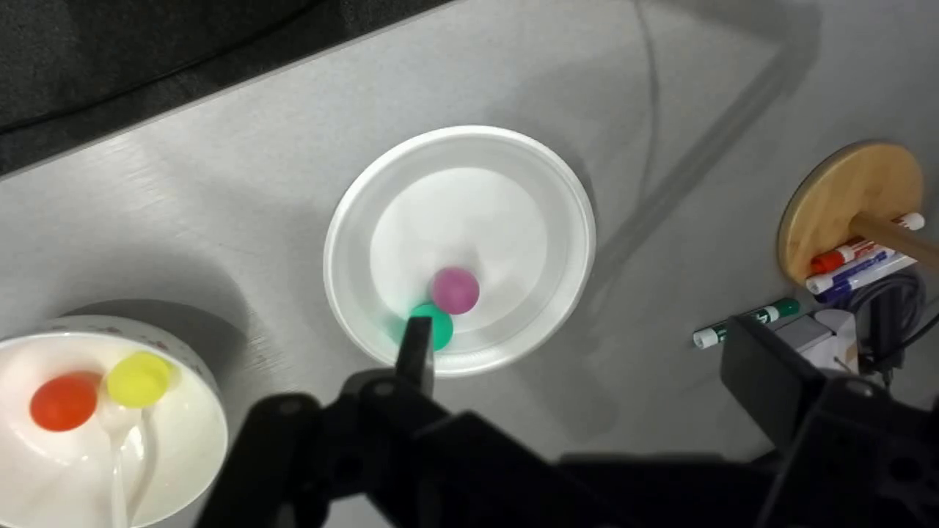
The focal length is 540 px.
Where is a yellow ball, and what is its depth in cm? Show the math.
Pixel: (138, 376)
Opposite edges: (121, 361), (158, 399)
Span in the image = √((158 − 121)² + (399 − 361)²) = 53 px
True span ≈ 3.8 cm
Distance = focal length × true span ÷ span in the image = 540 × 3.8 ÷ 53 = 38.7 cm
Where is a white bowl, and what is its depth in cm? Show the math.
Pixel: (467, 200)
Opposite edges: (331, 221), (586, 277)
Span in the image = √((586 − 331)² + (277 − 221)²) = 261 px
True span ≈ 22.2 cm
Distance = focal length × true span ÷ span in the image = 540 × 22.2 ÷ 261 = 45.9 cm
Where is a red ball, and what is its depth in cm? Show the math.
Pixel: (63, 402)
Opposite edges: (57, 377), (71, 429)
Span in the image = √((71 − 57)² + (429 − 377)²) = 54 px
True span ≈ 3.9 cm
Distance = focal length × true span ÷ span in the image = 540 × 3.9 ÷ 54 = 39.0 cm
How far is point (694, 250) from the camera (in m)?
0.53
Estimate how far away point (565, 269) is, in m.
0.48
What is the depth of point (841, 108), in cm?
50.3
